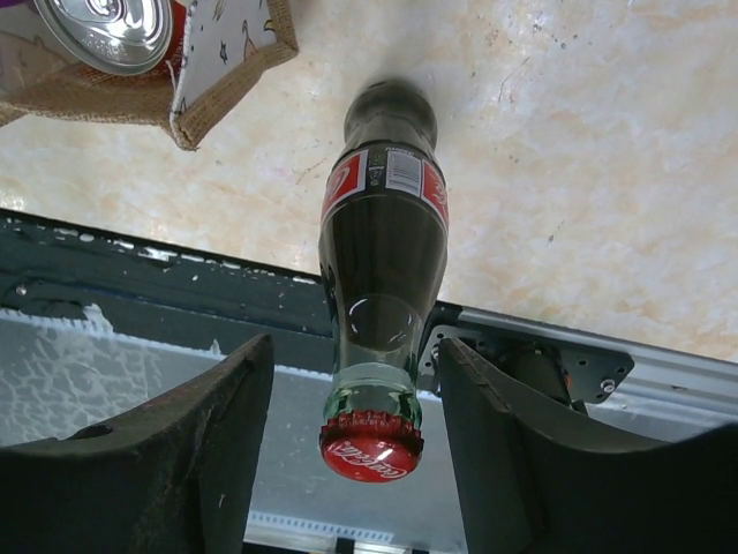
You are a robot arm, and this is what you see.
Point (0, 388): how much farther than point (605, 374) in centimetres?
8.4

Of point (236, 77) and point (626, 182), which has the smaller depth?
point (236, 77)

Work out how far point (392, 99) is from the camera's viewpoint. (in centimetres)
27.5

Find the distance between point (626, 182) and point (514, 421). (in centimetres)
30.5

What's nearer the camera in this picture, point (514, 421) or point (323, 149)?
point (514, 421)

